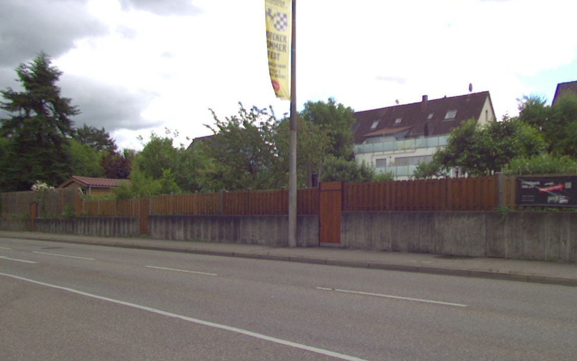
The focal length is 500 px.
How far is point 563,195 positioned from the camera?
39.6 feet

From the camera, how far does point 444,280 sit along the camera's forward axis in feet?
32.6

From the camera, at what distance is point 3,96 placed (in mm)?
39028

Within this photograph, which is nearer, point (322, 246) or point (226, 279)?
point (226, 279)

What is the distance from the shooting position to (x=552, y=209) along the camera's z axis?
12.2m

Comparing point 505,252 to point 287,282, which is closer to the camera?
point 287,282

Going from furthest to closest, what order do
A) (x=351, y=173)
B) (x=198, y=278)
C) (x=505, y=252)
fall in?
(x=351, y=173) → (x=505, y=252) → (x=198, y=278)

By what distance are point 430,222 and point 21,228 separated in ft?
103

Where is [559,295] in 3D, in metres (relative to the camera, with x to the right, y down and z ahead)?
(4.40, 1.82, 7.90)

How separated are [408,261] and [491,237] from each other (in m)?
2.59

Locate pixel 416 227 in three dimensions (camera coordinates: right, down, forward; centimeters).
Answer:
(378, 133, 1458)

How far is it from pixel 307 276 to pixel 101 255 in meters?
9.54

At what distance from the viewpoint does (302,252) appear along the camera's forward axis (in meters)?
15.3

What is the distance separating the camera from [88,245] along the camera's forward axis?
22543 mm

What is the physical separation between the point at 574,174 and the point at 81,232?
26.0 m

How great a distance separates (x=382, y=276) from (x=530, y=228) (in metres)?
4.47

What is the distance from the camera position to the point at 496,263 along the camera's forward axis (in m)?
11.4

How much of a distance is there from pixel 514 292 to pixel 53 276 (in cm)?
985

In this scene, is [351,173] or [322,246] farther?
[351,173]

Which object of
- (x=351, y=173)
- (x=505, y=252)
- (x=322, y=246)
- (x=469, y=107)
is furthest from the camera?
(x=469, y=107)

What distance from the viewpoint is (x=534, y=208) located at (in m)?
12.5

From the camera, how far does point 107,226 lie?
27379 millimetres

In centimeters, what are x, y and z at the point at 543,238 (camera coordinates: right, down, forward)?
(632, 140, 1212)
